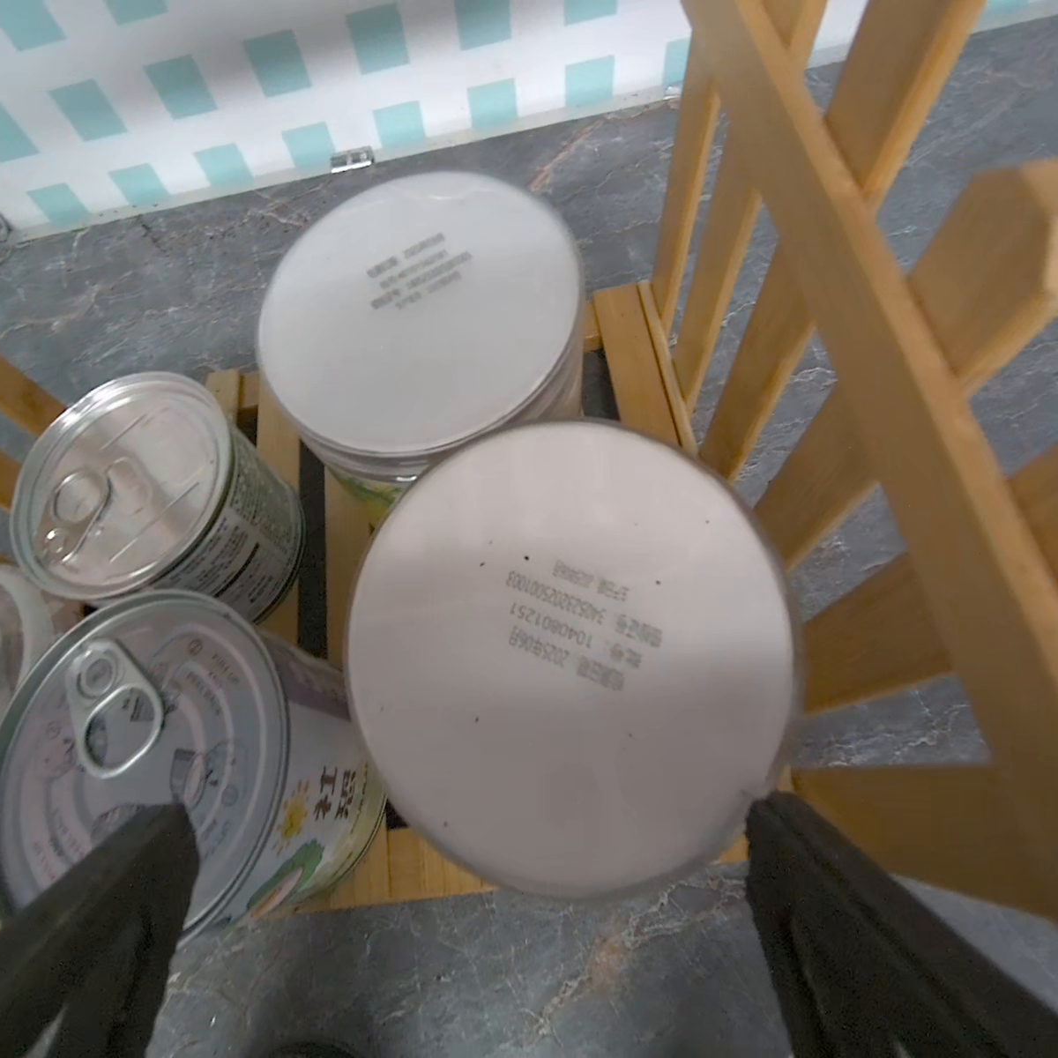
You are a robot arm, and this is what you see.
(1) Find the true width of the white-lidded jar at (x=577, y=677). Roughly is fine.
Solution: 84 mm.
